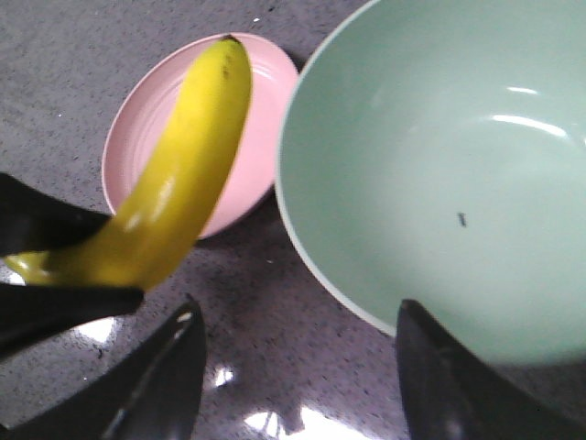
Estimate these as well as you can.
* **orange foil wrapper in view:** false
* **distance to pixel column 275, row 100 minus distance to pixel column 507, row 85 (centimetres):** 9.9
* **measured distance pixel column 510, row 416 to the plate at pixel column 265, row 93 (centimetres):** 34.7
* **estimated depth of pixel column 46, row 356 (centimetres):** 38.0
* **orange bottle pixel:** not in this picture
* **camera depth of the banana at pixel column 182, row 173 (centimetres):** 21.9
